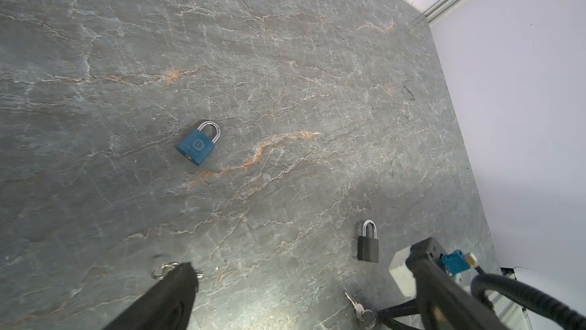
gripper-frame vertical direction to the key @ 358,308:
down
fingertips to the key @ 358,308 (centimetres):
23.3
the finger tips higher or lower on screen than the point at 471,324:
higher
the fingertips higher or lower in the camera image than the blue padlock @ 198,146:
lower
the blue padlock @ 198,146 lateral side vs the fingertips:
left
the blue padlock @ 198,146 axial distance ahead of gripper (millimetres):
129
